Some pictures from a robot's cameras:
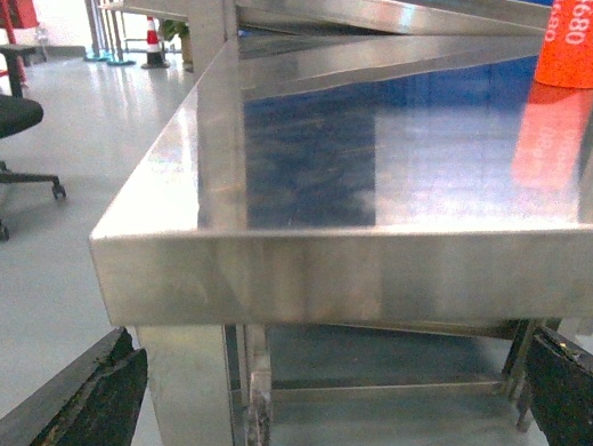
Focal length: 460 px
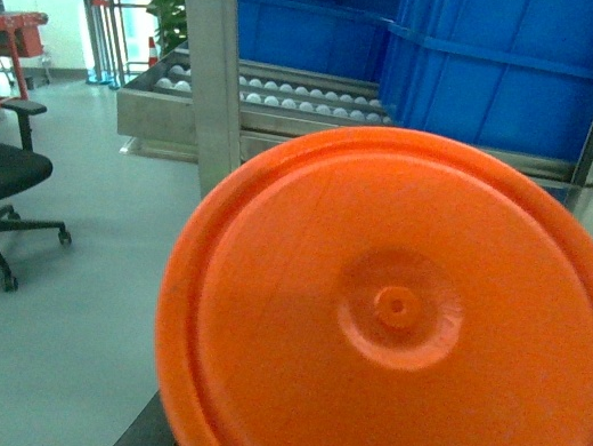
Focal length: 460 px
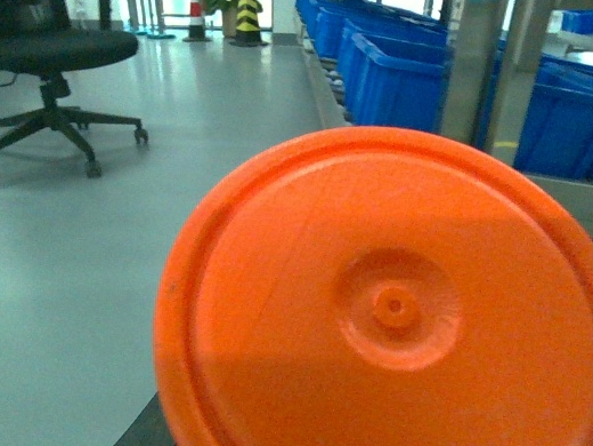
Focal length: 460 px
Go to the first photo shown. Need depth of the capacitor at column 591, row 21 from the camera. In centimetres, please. 34.0 cm.
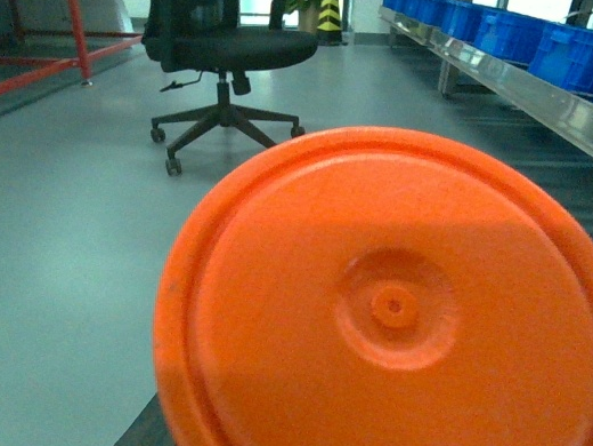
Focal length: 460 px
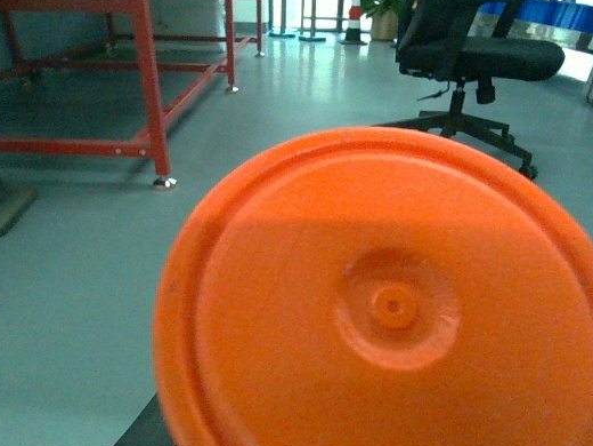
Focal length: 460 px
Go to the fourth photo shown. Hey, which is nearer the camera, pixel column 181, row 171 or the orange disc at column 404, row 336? The orange disc at column 404, row 336.
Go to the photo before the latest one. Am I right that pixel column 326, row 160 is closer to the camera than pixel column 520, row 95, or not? Yes.
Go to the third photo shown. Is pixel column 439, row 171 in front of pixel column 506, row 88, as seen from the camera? Yes.
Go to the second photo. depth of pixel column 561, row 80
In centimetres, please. 76.6 cm.
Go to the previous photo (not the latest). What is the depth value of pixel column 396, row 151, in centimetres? 7.1 cm.
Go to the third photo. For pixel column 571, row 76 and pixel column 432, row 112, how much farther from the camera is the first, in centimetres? 17.5 cm.
